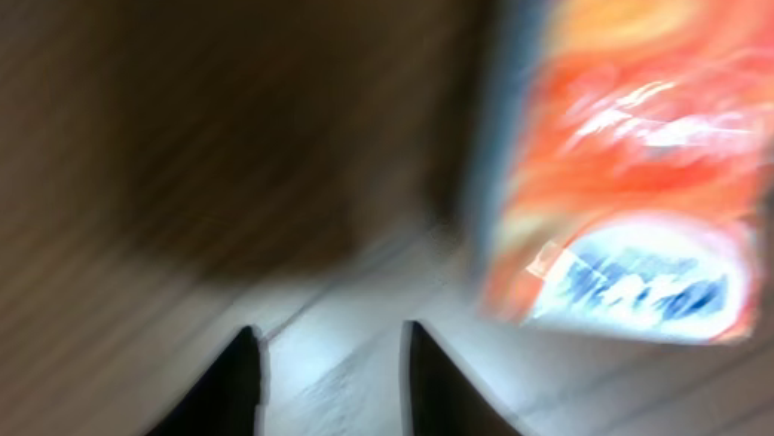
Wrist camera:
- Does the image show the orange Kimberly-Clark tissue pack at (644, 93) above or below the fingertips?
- In the image, the orange Kimberly-Clark tissue pack at (644, 93) is above the fingertips.
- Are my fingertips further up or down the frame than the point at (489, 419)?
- In the frame, the fingertips appear further up.
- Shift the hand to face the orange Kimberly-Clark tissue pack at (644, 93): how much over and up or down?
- You'd go 59 mm right and 51 mm up.
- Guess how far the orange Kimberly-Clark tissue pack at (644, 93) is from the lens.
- Somewhere near 89 mm.
